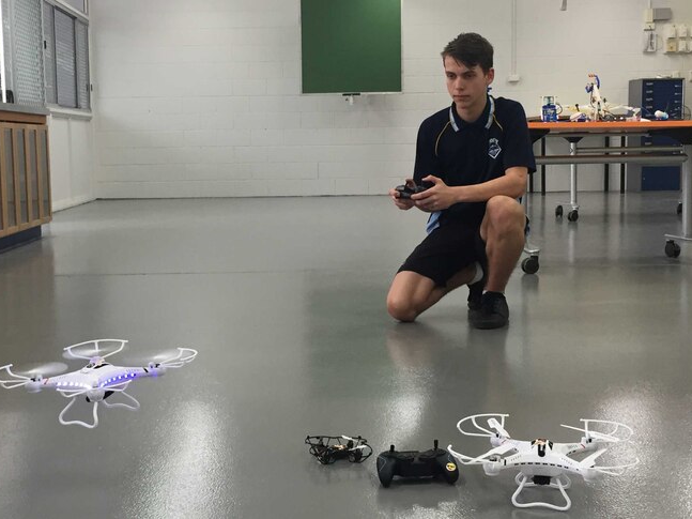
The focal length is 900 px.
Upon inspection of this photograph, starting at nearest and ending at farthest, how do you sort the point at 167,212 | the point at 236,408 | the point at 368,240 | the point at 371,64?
the point at 236,408 < the point at 368,240 < the point at 167,212 < the point at 371,64

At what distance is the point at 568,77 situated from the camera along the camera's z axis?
34.8 ft

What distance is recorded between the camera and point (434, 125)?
10.6ft

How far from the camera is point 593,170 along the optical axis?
1086 cm

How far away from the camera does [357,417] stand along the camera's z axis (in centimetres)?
208

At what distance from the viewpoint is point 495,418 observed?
2060 millimetres

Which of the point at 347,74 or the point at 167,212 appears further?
the point at 347,74

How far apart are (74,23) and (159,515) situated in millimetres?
9319

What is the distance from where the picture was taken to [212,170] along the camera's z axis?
10.8 meters

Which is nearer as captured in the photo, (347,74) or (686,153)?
(686,153)

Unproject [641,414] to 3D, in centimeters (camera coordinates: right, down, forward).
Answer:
(68, 36, 210)

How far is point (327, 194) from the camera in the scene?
10.8 metres

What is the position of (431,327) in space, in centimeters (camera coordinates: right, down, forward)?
(30, 24, 313)

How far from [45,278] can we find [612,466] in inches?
129

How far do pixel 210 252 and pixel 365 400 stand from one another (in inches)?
128

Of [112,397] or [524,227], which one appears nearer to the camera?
[112,397]

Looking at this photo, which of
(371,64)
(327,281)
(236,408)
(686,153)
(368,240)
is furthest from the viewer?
(371,64)

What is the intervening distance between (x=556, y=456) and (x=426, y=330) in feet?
4.65

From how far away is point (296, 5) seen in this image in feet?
34.3

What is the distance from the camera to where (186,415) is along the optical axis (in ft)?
6.91

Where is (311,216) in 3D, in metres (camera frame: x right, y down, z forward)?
(-0.30, -0.37, 7.75)

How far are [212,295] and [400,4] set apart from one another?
7.13m

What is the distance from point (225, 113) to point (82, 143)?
169 cm
